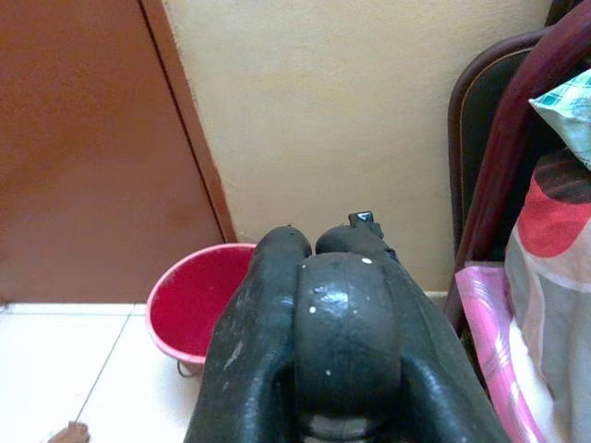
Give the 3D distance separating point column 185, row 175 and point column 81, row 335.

563 mm

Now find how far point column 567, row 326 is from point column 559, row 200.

134 mm

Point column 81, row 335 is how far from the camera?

973 mm

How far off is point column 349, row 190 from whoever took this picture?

703 mm

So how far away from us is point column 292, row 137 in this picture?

652 mm

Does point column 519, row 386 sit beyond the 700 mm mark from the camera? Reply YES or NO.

NO

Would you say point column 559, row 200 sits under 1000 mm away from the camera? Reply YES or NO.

YES

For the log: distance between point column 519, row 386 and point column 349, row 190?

393 mm

